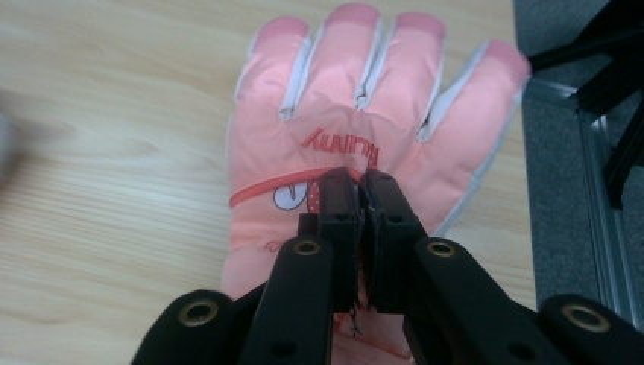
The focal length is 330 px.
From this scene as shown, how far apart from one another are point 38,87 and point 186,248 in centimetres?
14.3

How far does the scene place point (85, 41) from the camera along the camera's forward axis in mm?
220

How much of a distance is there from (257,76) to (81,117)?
11.6cm

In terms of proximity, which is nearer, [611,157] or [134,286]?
[134,286]

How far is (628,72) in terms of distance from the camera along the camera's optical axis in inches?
36.61

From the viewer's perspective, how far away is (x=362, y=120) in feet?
0.47

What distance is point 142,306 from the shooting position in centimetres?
15.5

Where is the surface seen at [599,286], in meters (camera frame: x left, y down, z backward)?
(-0.703, 0.265, -0.830)

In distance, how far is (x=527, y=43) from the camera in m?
1.18

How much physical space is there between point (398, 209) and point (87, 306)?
15.5 cm

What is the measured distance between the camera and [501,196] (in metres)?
0.20

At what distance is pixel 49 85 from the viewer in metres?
0.20

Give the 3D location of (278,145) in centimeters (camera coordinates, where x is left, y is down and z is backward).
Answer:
(1.8, -1.6, -14.3)

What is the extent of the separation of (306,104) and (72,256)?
0.14m

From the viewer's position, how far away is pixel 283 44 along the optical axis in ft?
0.55

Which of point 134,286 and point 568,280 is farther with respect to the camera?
point 568,280

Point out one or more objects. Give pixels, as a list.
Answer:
- pink glove (357,114)

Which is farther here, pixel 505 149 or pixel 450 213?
pixel 505 149
